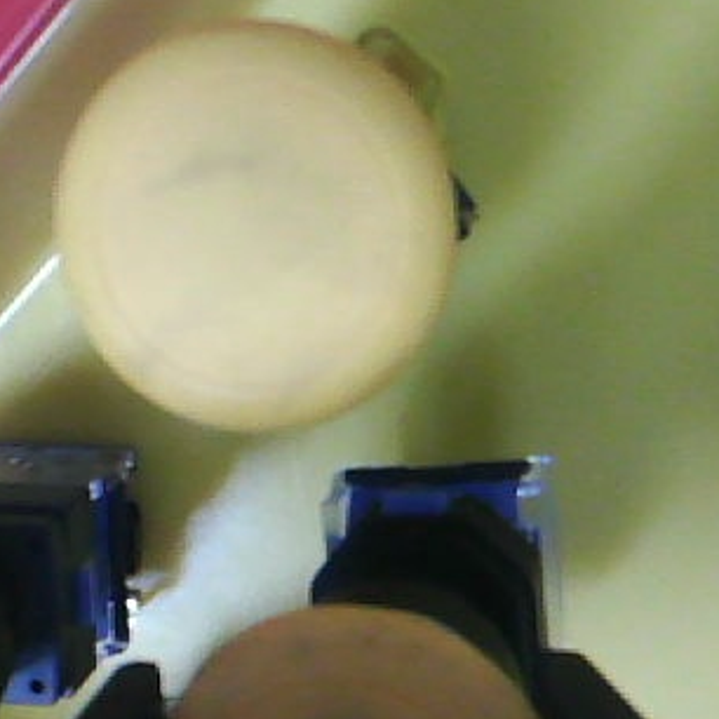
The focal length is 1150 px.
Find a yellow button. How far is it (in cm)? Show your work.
Pixel: (254, 226)
Edges: (212, 29), (302, 421)
Apparent size = √((302 - 212)² + (421 - 29)²) = 402 px
Real size ≈ 3.7 cm
Distance = focal length · real size / apparent size = 1150 · 3.7 / 402 = 10.6 cm
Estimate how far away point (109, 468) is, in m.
0.18
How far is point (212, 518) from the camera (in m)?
0.19
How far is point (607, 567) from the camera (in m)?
0.19
